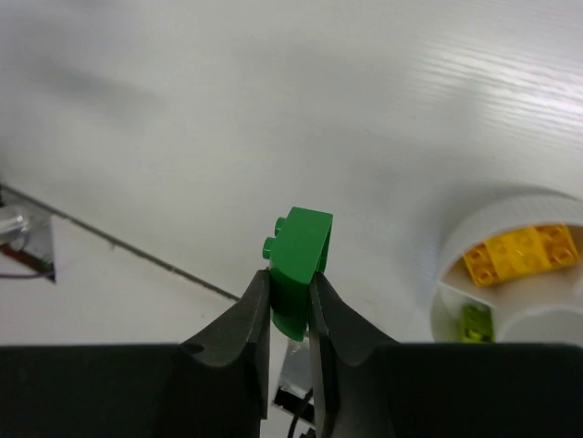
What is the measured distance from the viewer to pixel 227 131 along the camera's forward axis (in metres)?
0.393

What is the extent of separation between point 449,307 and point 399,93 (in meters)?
0.189

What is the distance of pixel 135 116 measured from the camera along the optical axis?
0.436 meters

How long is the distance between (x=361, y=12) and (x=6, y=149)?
556 mm

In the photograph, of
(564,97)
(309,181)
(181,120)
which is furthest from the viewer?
(181,120)

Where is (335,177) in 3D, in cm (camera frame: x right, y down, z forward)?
(4.3, -4.1, 35.9)

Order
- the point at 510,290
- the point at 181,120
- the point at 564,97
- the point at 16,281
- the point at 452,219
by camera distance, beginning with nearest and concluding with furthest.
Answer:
the point at 510,290, the point at 564,97, the point at 452,219, the point at 181,120, the point at 16,281

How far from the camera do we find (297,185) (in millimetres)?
377

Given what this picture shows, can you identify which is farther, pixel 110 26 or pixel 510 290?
pixel 110 26

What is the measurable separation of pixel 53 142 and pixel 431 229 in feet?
1.667

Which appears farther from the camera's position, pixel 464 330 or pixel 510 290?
pixel 464 330

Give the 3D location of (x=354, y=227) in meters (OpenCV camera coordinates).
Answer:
(0.064, 0.008, 0.366)

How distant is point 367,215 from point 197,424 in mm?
328

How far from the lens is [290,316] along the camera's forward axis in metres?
0.141

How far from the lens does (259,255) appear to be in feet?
1.392

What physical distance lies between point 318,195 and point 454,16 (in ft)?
0.624

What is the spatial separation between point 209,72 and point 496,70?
0.874ft

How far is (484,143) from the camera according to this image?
0.297m

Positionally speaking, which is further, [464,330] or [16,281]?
[16,281]

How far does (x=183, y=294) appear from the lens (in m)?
0.486

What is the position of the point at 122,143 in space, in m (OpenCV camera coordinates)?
(-0.211, -0.094, 0.458)

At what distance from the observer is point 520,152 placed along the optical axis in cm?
28.8

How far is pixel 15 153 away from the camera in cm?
55.2
